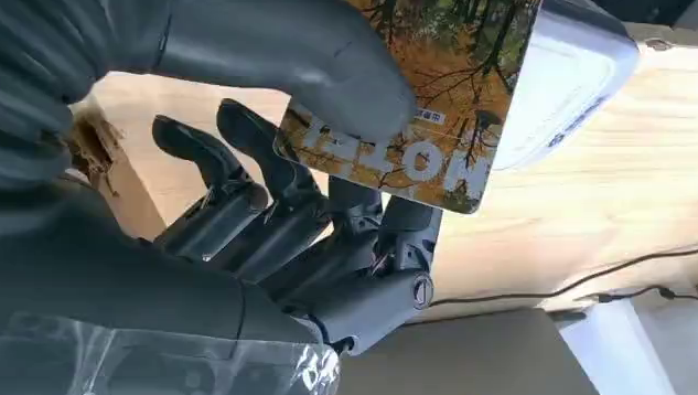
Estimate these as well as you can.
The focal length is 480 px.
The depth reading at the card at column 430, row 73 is 12.2 cm.
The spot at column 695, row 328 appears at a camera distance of 79.5 cm.
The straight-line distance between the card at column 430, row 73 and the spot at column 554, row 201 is 26.0 cm.
